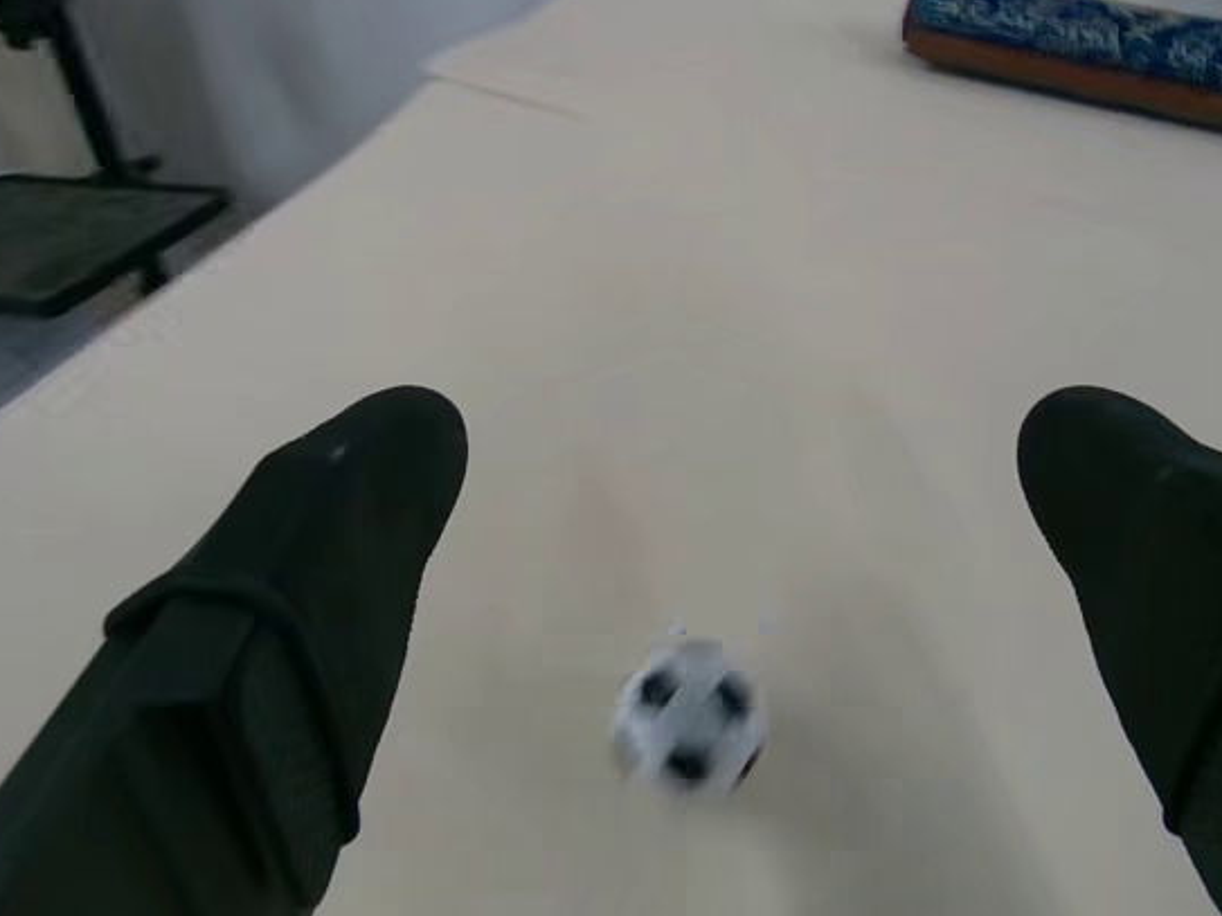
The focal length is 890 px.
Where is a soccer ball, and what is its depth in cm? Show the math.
Position in the image: (687, 719)
Opposite edges: (661, 788), (723, 648)
Apparent size = √((723 - 661)² + (788 - 648)²) = 153 px
Real size ≈ 2.6 cm
Depth = focal length · real size / apparent size = 890 · 2.6 / 153 = 15.1 cm
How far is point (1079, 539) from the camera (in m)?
0.09
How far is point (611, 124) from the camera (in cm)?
34.5
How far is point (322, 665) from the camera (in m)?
0.07
